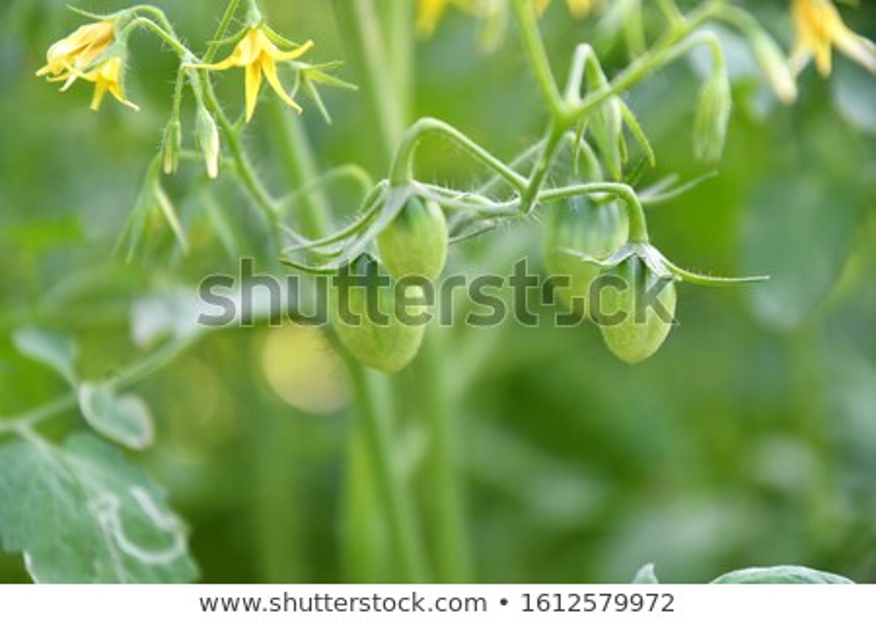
[INFO] farther object (the unripe tomato fruit at [368, 329] | the green leaf at [797, 244]): the green leaf
[INFO] the green stem at [442, 466] z-depth: 0.62 m
[INFO] the thick stem at [388, 472] observed depth: 0.58 m
[INFO] the green tomato at [583, 240] depth from viewpoint: 0.49 m
[INFO] point [405, 324] distance from lens: 0.48 m
